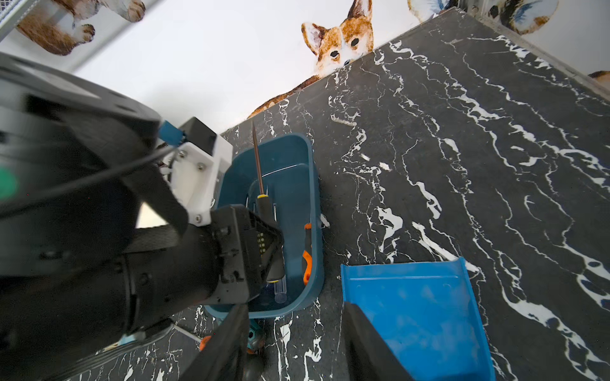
side shift to align with the blue dustpan near x=416, y=313	12.4 cm right
the blue dustpan near x=416, y=313 depth	22.1 cm
